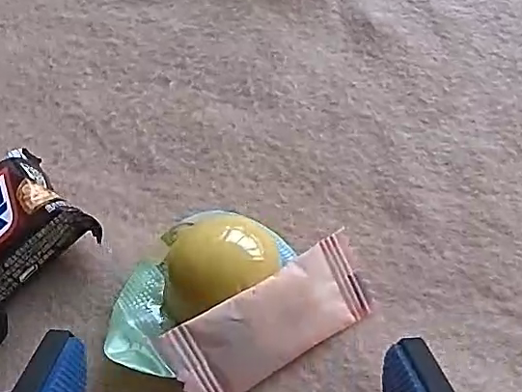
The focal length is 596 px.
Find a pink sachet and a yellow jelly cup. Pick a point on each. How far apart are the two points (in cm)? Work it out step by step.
Pink sachet: at (265, 323), depth ≈ 13.0 cm
Yellow jelly cup: at (218, 274), depth ≈ 13.2 cm
Difference in the image plane ≈ 1.5 cm
Depth difference = 13.2 - 13.0 = 0.2 cm
Straight-line distance = √(difference in the image plane² + depth difference²) = √(1.5² + 0.2²) = 1.5 cm
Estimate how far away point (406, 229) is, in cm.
14.6
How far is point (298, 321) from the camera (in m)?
0.13
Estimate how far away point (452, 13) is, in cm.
18.1
